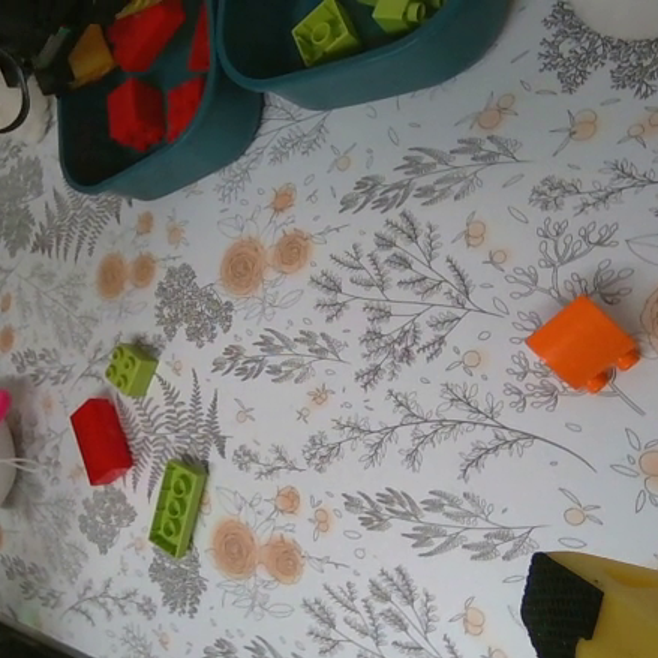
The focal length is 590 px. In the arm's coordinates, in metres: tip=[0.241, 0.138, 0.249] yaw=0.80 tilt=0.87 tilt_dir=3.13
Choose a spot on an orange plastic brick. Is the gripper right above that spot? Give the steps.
Orange plastic brick: pixel (580, 343)
Going straight down, the gripper lands at: (570, 486)
Error right in the image ≈ 0.014 m
Error up in the image ≈ 0.063 m
Image right, in the arm's axes = (cos(yaw), sin(yaw)) = (cos(0.80), sin(0.80)) = (0.697, 0.717)
Image up, in the arm's axes = (-sin(yaw), cos(yaw)) = (-0.717, 0.697)
Move = error right * image right + error up * image up = 0.014 * (0.697, 0.717) + 0.063 * (-0.717, 0.697) = (-0.035, 0.054) m
New position = tip + move = (0.241, 0.138) + (-0.035, 0.054) = (0.206, 0.192) m
Distance to move = sqrt((-0.035)^2 + 0.054^2) = 0.064 m
Lined up (within 0.02 m)? 0.064 >= 0.02, so no
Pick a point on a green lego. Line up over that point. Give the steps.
Green lego: pixel (180, 493)
Going straight down, the gripper lands at: (570, 486)
Error right in the image ≈ -0.253 m
Error up in the image ≈ -0.012 m
Image right, in the arm's axes = (cos(yaw), sin(yaw)) = (cos(0.80), sin(0.80)) = (0.697, 0.717)
Image up, in the arm's axes = (-sin(yaw), cos(yaw)) = (-0.717, 0.697)
Move = error right * image right + error up * image up = -0.253 * (0.697, 0.717) + (-0.012) * (-0.717, 0.697) = (-0.168, -0.190) m
New position = tip + move = (0.241, 0.138) + (-0.168, -0.190) = (0.073, -0.052) m
Distance to move = sqrt((-0.168)^2 + (-0.190)^2) = 0.254 m
Lined up to begin with (within 0.02 m)? 0.254 >= 0.02, so no
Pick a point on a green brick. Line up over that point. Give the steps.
Green brick: pixel (131, 370)
Going straight down, the gripper lands at: (570, 486)
Error right in the image ≈ -0.293 m
Error up in the image ≈ 0.081 m
Image right, in the arm's axes = (cos(yaw), sin(yaw)) = (cos(0.80), sin(0.80)) = (0.697, 0.717)
Image up, in the arm's axes = (-sin(yaw), cos(yaw)) = (-0.717, 0.697)
Move = error right * image right + error up * image up = -0.293 * (0.697, 0.717) + 0.081 * (-0.717, 0.697) = (-0.262, -0.154) m
New position = tip + move = (0.241, 0.138) + (-0.262, -0.154) = (-0.021, -0.016) m
Distance to move = sqrt((-0.262)^2 + (-0.154)^2) = 0.304 m
Lined up to begin with (within 0.02 m)? 0.304 >= 0.02, so no
